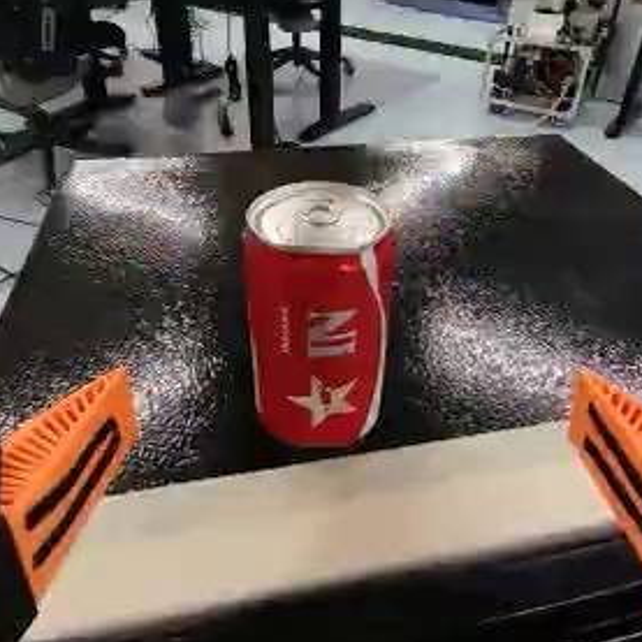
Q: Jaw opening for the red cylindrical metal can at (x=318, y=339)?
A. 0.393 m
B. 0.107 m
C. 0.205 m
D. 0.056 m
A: D
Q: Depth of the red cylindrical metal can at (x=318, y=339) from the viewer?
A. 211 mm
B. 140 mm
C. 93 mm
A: A
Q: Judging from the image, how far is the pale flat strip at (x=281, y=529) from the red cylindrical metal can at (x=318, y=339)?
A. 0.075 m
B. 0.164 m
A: A
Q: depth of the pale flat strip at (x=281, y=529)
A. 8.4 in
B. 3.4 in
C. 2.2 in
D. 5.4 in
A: A
